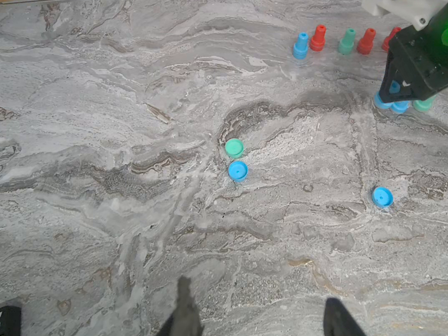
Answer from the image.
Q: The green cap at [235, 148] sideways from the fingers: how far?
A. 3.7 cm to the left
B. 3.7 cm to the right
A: A. 3.7 cm to the left
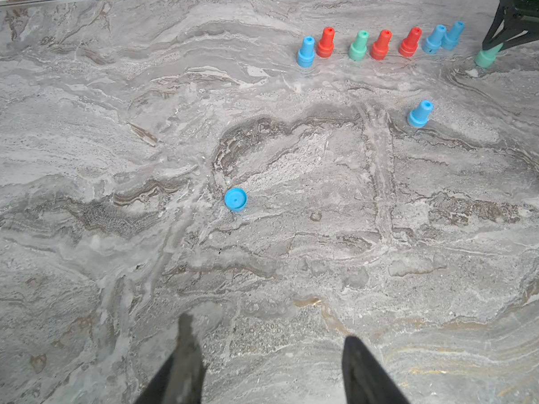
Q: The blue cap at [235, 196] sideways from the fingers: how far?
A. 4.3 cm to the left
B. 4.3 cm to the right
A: A. 4.3 cm to the left
